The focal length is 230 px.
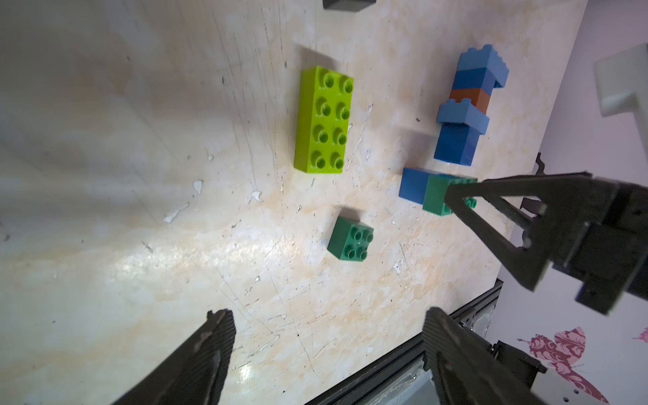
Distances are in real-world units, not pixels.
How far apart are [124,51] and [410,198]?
0.24 metres

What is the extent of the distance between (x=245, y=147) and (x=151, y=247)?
2.91 inches

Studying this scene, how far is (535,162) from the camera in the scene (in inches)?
24.34

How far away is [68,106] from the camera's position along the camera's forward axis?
95 mm

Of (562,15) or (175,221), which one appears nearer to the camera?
(175,221)

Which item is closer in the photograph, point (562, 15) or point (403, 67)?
point (403, 67)

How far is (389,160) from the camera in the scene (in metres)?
0.23

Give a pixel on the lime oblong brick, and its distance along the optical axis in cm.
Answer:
[324, 118], 14.9 cm

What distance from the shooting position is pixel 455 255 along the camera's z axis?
1.308 ft

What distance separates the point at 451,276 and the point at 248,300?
0.38 m

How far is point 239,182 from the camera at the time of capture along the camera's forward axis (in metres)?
0.14

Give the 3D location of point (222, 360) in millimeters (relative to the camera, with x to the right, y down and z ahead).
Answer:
(-40, 60, 87)

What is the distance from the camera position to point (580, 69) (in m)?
0.54

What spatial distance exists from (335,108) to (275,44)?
5.1 centimetres

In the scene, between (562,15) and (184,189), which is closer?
(184,189)

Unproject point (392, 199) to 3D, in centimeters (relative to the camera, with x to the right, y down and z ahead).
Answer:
(7.3, 0.5, 24.8)

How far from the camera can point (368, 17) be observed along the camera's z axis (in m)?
0.17

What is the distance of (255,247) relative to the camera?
0.535 ft
